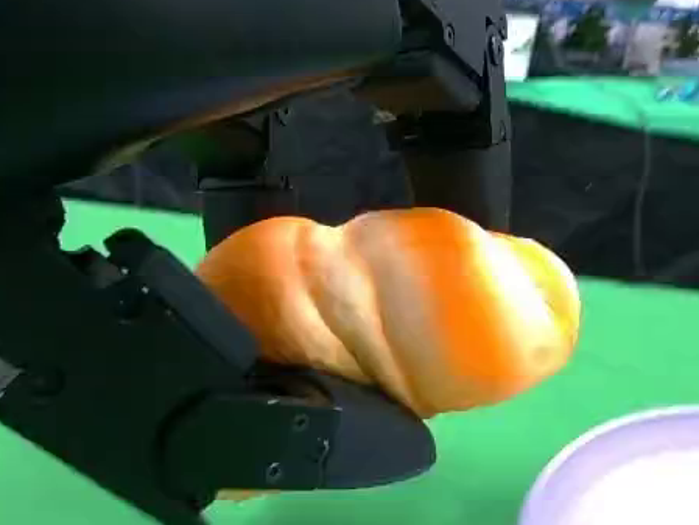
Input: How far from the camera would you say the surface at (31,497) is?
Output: roughly 8.7 inches
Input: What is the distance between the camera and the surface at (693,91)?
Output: roughly 35.5 inches
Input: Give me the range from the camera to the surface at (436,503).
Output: roughly 8.5 inches
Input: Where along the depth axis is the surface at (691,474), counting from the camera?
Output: roughly 8.2 inches
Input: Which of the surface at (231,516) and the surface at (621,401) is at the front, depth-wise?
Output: the surface at (231,516)
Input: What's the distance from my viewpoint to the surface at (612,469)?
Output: roughly 8.0 inches
